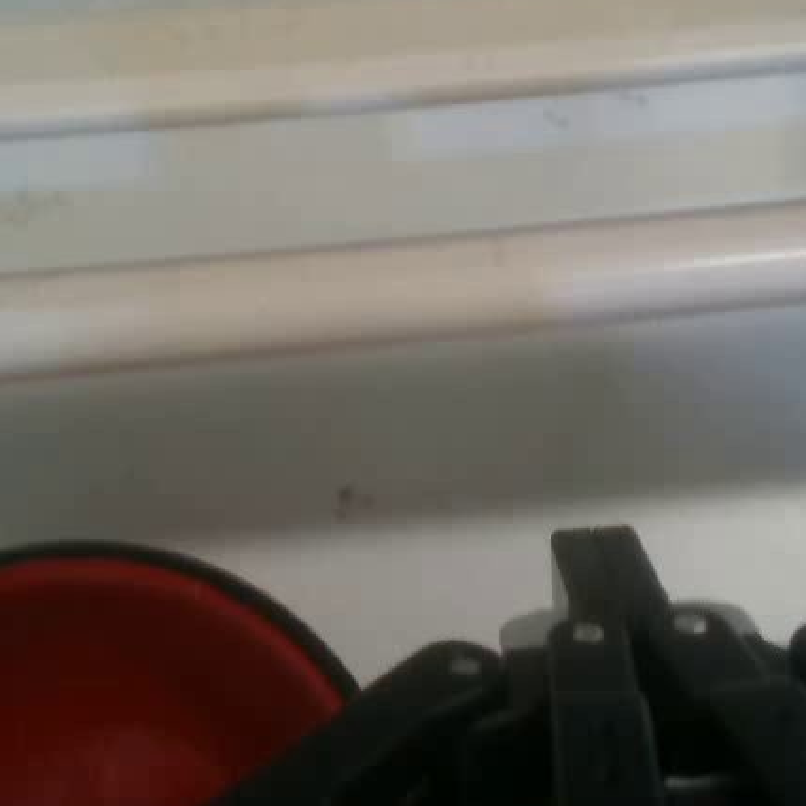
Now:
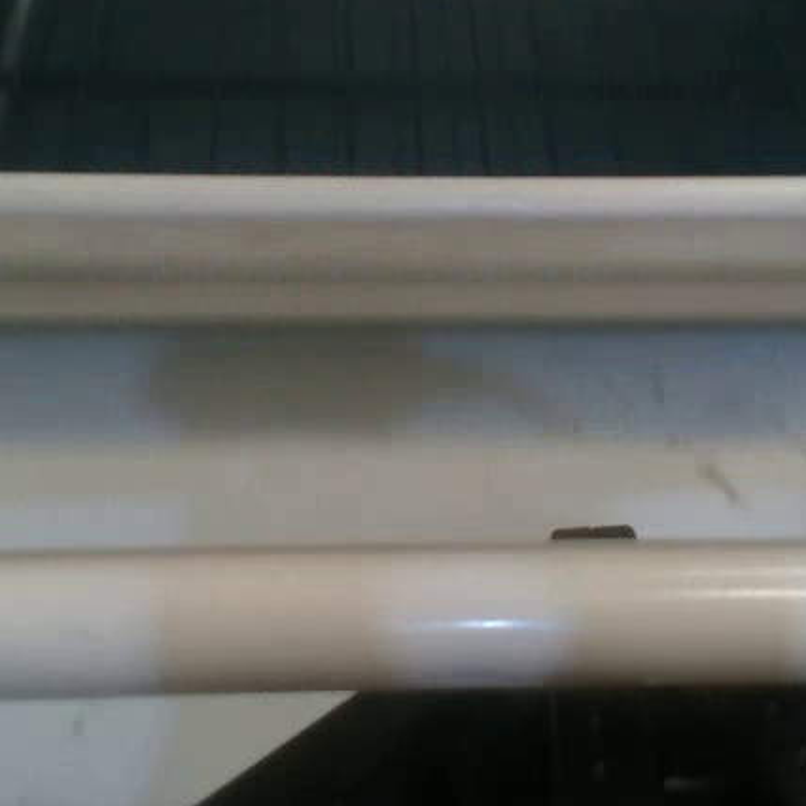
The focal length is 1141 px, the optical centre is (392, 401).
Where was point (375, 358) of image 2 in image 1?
out of view
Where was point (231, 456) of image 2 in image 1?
out of view
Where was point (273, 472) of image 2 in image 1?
out of view
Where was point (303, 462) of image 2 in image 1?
out of view
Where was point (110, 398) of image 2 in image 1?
out of view
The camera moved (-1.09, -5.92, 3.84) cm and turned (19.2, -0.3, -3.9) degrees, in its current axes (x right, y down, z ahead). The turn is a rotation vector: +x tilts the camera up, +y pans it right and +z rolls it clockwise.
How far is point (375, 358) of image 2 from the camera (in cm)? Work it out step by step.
Match in image 1: out of view, so can't triangulate
Estimated depth ≈ 39.4 cm
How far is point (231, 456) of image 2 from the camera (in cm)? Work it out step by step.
Match in image 1: out of view, so can't triangulate
Estimated depth ≈ 37.5 cm
